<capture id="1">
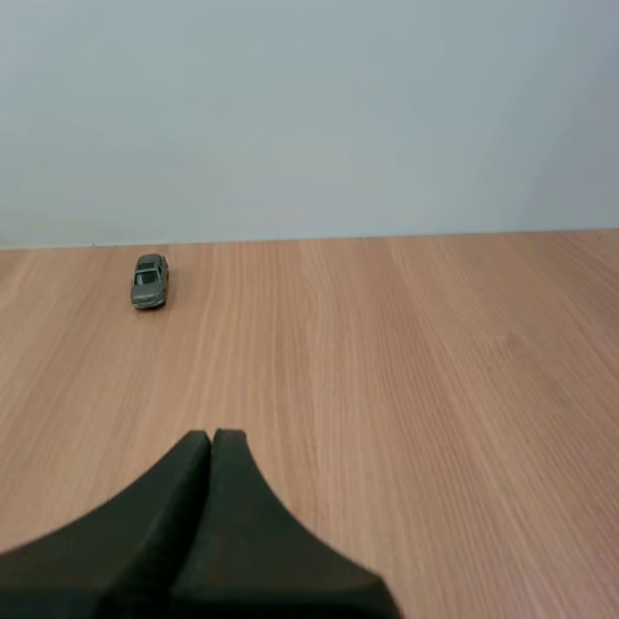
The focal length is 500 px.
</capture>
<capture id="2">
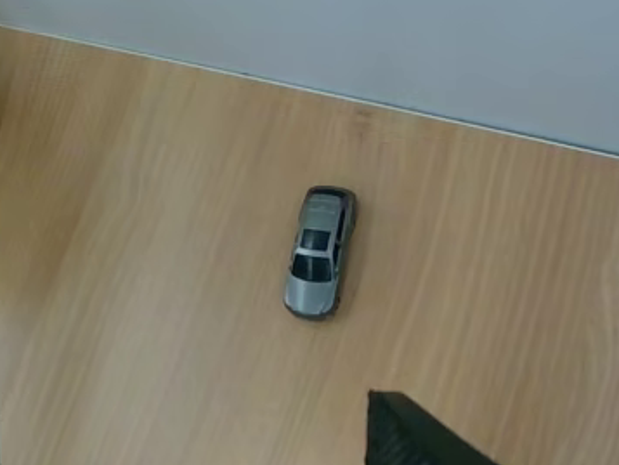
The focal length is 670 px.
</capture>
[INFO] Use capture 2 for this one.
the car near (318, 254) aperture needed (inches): 0.9
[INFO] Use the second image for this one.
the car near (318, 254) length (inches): 2.6
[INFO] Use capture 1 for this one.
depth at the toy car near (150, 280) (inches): 15.9
